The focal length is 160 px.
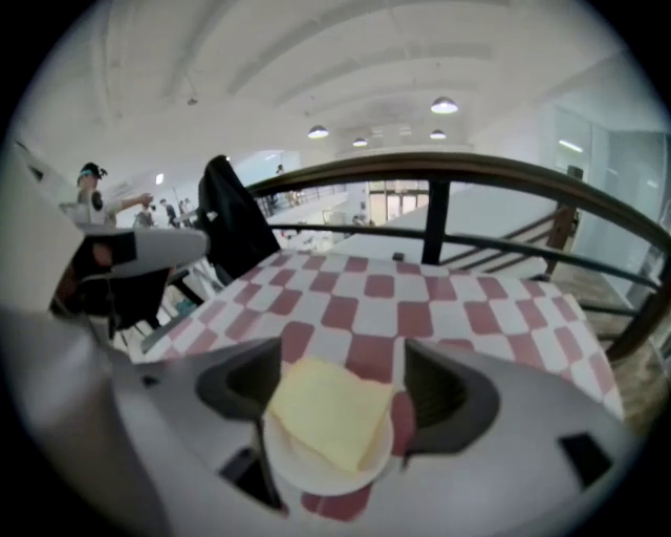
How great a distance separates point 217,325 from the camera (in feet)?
1.011

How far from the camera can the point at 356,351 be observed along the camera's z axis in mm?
233

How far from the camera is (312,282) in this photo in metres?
0.409

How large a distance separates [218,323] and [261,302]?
4.71 inches

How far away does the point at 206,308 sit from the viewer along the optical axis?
1.187 ft

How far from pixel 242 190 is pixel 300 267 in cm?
37.4

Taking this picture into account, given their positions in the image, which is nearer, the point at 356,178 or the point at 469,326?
the point at 469,326

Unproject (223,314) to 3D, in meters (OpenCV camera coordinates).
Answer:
(-0.291, 0.125, 0.340)

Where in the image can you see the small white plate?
(305, 481)

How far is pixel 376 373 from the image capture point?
19.8 centimetres

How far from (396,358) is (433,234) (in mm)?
374

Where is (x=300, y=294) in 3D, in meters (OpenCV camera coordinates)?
(-0.093, 0.072, 0.375)

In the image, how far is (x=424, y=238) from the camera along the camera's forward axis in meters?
0.452

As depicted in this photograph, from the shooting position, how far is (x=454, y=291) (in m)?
0.303

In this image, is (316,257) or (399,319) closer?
(399,319)

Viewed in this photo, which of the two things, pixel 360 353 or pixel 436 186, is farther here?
pixel 436 186

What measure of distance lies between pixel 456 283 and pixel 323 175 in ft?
1.653

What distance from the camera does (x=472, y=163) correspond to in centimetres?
27.2
